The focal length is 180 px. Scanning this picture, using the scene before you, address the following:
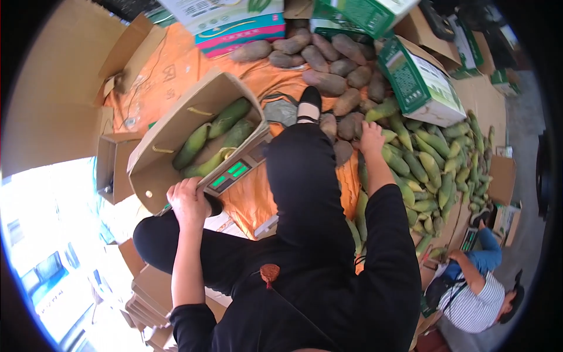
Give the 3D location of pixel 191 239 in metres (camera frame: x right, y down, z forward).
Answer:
(-0.172, 0.129, 0.318)

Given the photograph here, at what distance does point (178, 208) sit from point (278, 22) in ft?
2.16

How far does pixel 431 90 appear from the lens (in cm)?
33.0

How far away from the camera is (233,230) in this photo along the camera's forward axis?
29.82 inches

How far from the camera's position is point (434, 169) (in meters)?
0.51

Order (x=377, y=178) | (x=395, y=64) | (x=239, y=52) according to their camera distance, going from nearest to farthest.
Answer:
(x=377, y=178), (x=395, y=64), (x=239, y=52)

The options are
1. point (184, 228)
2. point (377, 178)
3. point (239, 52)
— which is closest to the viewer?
point (184, 228)

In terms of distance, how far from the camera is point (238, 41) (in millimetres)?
548

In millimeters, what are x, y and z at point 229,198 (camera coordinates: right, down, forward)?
(-197, 97, 728)

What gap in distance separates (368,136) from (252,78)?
47.9 cm

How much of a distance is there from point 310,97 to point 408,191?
0.53 metres

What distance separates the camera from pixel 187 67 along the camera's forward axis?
628 mm

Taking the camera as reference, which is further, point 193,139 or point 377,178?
point 193,139

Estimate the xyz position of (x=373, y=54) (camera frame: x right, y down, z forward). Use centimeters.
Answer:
(40.2, -49.8, 53.7)

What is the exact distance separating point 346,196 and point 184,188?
61.8 cm

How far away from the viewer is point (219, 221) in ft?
2.49

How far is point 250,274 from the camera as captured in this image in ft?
1.13

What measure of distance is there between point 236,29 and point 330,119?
48.7 centimetres

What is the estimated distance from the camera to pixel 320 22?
0.47 meters

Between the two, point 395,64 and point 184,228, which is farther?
point 395,64

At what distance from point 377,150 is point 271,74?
48.7cm

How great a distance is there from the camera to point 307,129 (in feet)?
0.88

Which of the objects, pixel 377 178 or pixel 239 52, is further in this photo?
pixel 239 52
